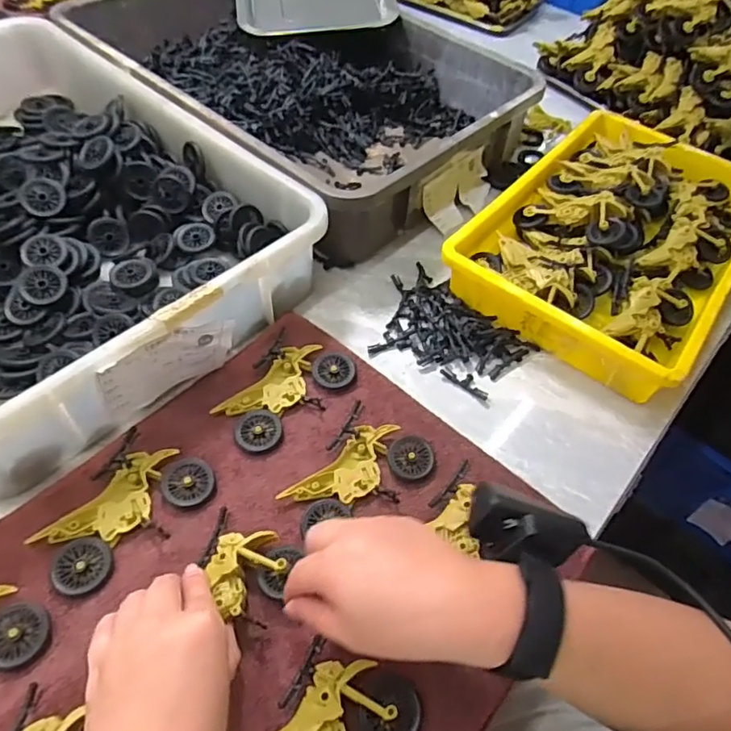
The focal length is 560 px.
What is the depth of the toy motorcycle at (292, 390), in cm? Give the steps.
Opposite edges: (238, 447), (346, 354)
Real size ≈ 12.2 cm
Size in pixels = √((346 − 238)² + (447 − 354)²) = 143 px
Depth = focal length × real size ÷ size in pixels = 560 × 12.2 ÷ 143 = 47.8 cm
